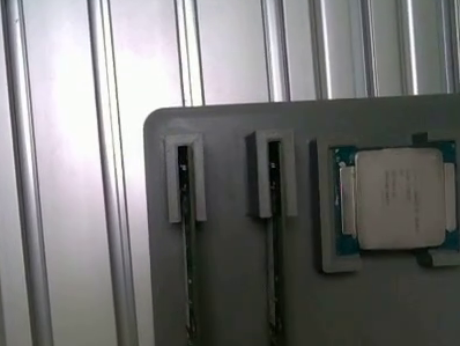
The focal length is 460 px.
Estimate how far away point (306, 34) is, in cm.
20.9
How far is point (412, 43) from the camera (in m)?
0.21
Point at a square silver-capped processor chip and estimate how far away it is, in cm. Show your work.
Pixel: (401, 189)
Endpoints: (399, 148), (402, 248)
Span in pixels = √((402 − 399)² + (248 − 148)²) = 100 px
Physical span ≈ 4.2 cm
Distance from the camera = focal length × physical span ÷ span in pixels = 460 × 4.2 ÷ 100 = 19.3 cm
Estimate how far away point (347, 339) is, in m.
0.20
